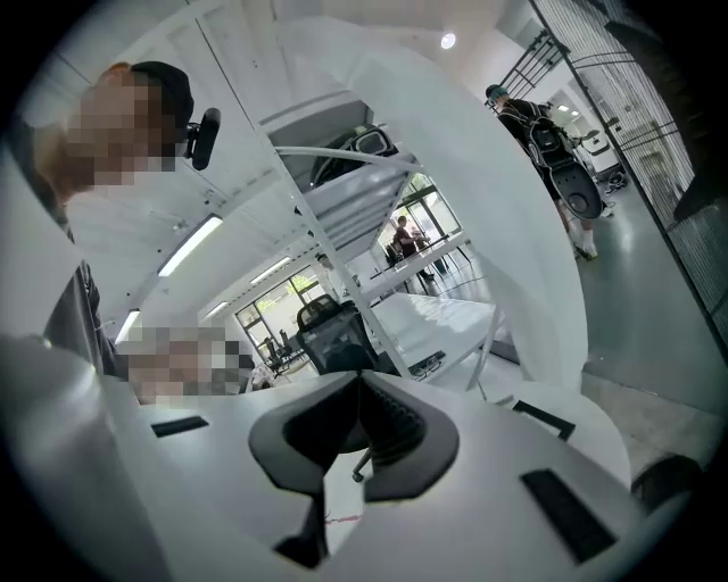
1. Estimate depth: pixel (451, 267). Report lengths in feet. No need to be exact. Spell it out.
twelve feet
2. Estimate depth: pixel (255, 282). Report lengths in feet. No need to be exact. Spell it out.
thirteen feet
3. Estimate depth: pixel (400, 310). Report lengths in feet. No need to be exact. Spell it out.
five feet
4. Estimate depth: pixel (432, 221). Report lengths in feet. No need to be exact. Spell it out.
fourteen feet
